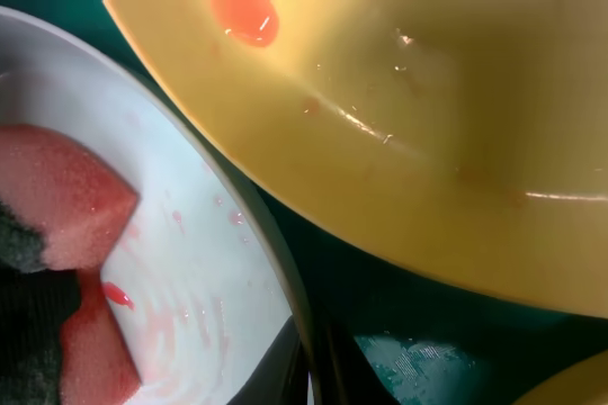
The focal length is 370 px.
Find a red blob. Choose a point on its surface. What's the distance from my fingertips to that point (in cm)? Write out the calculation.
Where the fingertips would meet: pixel (312, 335), depth ≈ 9.5 cm
Red blob: pixel (255, 26), depth ≈ 7.7 cm
Ahead = object depth − fingertip depth = 7.7 − 9.5 = -1.8 cm
Right of the fingertips ≈ -1.2 cm
Down from the fingertips ≈ -7.2 cm
Distance = √(ahead² + right² + down²) = √((-1.8)² + (-1.2)² + (-7.2)²) = 7.5 cm
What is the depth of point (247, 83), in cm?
7.8
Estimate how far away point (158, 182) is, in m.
0.110
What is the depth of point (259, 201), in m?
0.100
